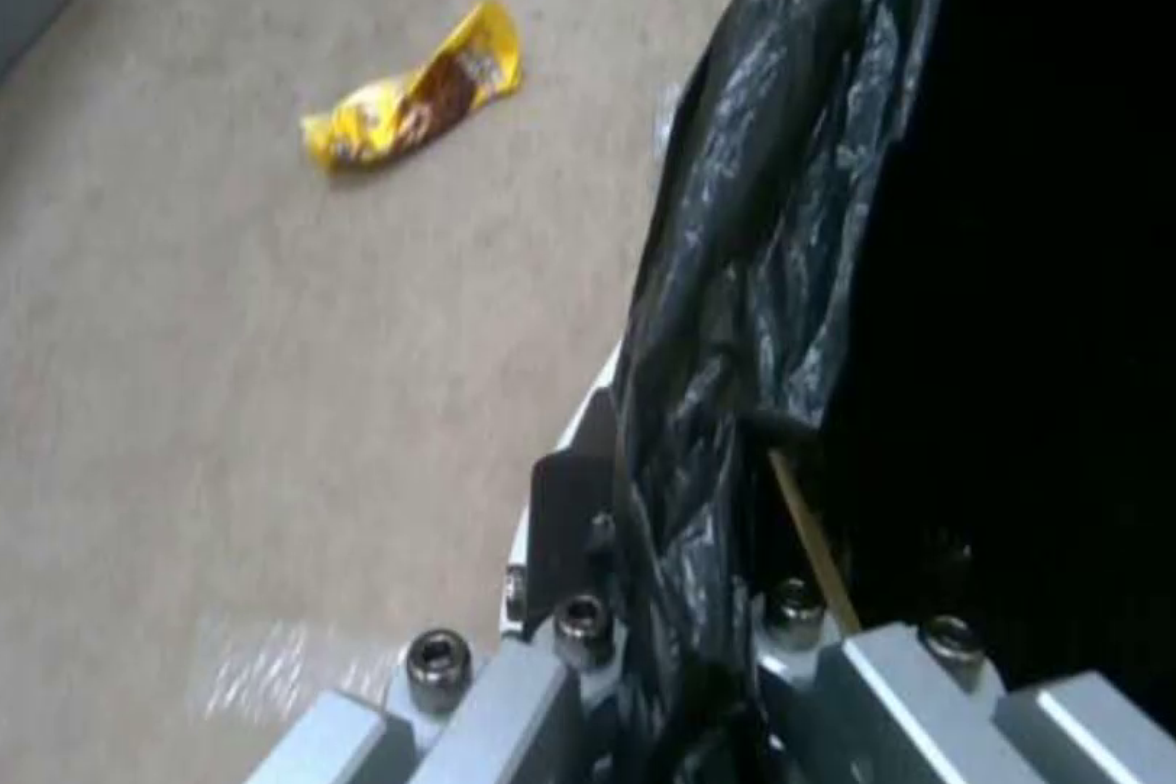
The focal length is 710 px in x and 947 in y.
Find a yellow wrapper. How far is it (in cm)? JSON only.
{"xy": [388, 116], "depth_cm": 58.4}
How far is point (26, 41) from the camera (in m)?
0.70
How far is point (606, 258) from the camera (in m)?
0.52
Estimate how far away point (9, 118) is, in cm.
66.7
